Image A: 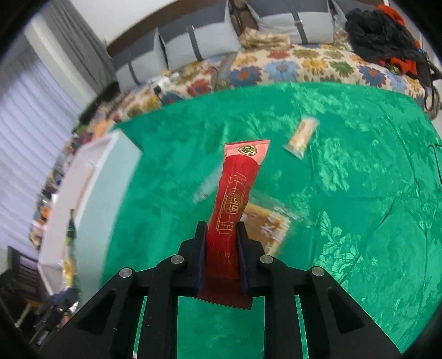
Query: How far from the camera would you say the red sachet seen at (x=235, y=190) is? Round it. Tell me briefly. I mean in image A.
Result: That's 12 centimeters.
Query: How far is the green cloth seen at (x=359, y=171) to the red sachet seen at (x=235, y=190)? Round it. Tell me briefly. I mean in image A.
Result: approx 24 centimeters
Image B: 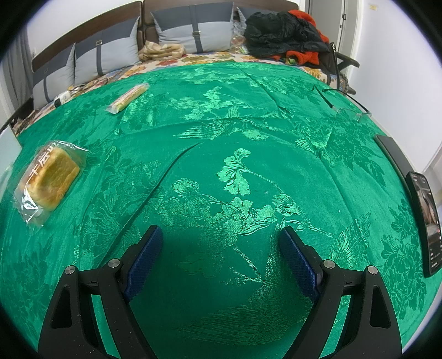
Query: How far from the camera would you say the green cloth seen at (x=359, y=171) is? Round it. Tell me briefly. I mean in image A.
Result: About 21 centimeters from the camera.
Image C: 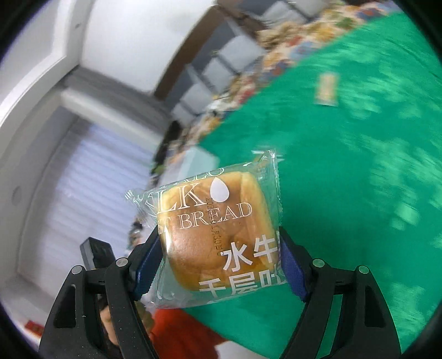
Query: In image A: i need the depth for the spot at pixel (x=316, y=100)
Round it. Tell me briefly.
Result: I'd say 32 centimeters.
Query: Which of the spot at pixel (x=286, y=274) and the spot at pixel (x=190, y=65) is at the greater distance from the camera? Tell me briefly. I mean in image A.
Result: The spot at pixel (x=190, y=65) sits farther back.
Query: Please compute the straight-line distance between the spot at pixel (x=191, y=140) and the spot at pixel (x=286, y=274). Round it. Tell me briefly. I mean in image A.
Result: Roughly 36 centimeters in a straight line.
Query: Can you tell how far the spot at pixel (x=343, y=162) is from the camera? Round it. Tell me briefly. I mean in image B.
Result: I'd estimate 17 centimeters.
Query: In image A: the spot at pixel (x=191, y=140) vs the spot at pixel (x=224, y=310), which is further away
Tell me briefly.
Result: My answer is the spot at pixel (x=191, y=140).
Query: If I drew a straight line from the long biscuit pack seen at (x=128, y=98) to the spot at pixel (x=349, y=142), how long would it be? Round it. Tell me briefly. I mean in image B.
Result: Somewhere around 37 centimeters.
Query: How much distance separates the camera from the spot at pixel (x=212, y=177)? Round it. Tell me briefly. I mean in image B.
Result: 15 centimeters.
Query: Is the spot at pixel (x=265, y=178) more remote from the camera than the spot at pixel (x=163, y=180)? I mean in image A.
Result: Nope
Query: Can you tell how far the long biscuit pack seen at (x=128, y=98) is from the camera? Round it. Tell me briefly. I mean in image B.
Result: Its depth is about 25 centimeters.
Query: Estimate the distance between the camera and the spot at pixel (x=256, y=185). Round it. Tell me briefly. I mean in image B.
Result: I'd estimate 15 centimeters.
